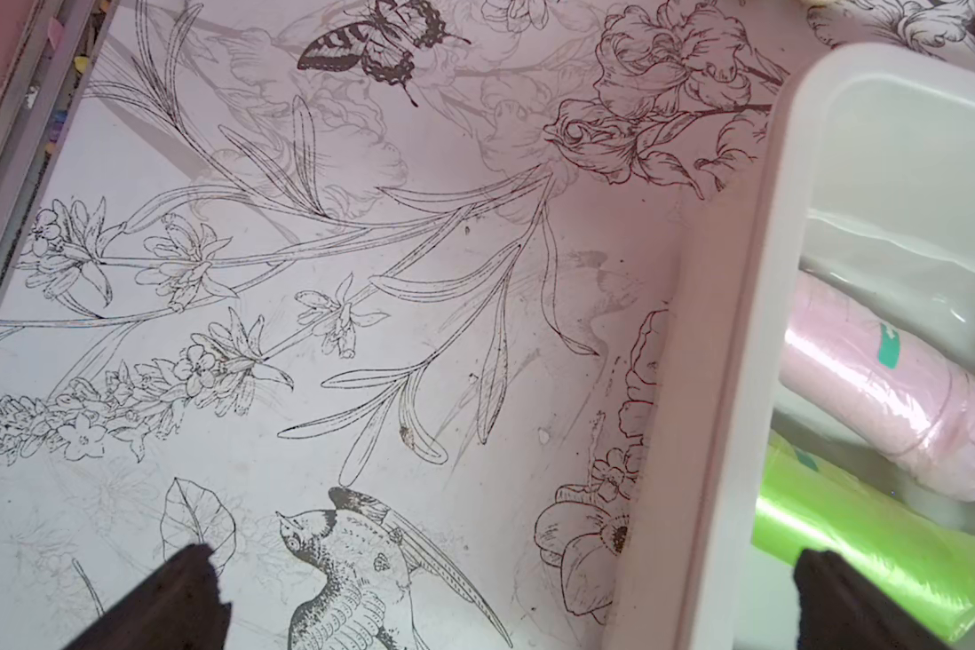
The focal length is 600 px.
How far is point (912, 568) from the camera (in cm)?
25.1
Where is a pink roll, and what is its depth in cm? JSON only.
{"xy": [933, 418], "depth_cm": 26.9}
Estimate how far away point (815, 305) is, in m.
0.274
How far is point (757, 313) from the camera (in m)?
0.168
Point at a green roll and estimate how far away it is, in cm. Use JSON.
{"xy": [933, 566], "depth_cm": 25.2}
